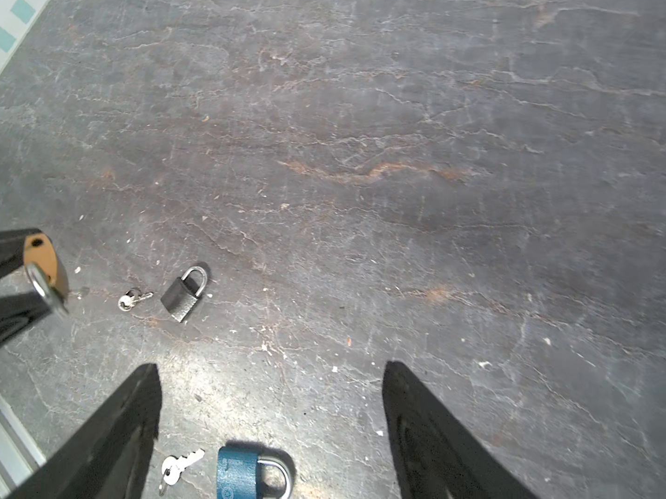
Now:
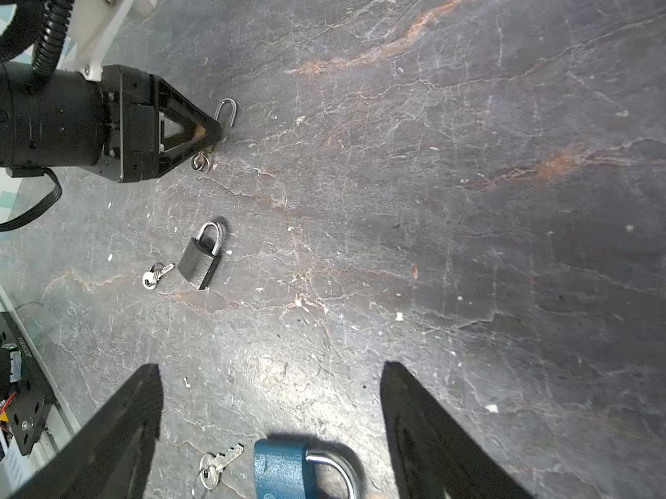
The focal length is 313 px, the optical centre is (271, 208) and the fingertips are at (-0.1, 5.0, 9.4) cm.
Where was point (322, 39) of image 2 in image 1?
[310, 148]
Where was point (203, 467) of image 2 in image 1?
[165, 467]
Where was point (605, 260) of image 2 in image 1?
[449, 355]
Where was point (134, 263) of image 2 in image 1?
[107, 282]
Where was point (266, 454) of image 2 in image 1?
[228, 458]
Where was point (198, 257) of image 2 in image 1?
[181, 295]
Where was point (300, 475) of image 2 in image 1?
[253, 473]
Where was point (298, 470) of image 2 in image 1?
[252, 470]
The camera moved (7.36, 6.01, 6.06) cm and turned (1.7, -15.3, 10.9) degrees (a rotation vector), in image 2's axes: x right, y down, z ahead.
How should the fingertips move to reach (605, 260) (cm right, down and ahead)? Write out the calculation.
In image 1: (449, 355)
Lens distortion: small, but non-square pixels can throw off triangulation
Depth: about 13.6 cm
Right of the camera: about 14.5 cm
Down from the camera: about 2.1 cm
From the fingertips = (right, down, depth) - fingertips = (14.5, 2.1, 13.6) - (-0.1, 5.0, 9.4) = (14.6, -2.9, 4.2) cm
Between the fingers? no
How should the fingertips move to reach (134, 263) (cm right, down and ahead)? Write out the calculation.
In image 1: (107, 282)
Lens distortion: small
Without the rotation = (107, 282) rotated by (-1.7, 15.3, -10.9) degrees = (217, 305)
Parallax in x = 217 - 134 = 83 px
Pixels from centre = 217 - 271 = -54 px
Depth = (focal length * move right - pixels from centre * move ahead) / parallax = (313 * 7.36 - (-54) * 6.06) / 83 = (2303.68 - (-327.24)) / 83 = 2630.92 / 83 = 31.7 cm
Right of the camera: about -13.9 cm
Down from the camera: about 5.3 cm
From the fingertips = (right, down, depth) - fingertips = (-13.9, 5.3, 31.7) - (-0.1, 5.0, 9.4) = (-13.8, 0.3, 22.3) cm
Between the fingers? no
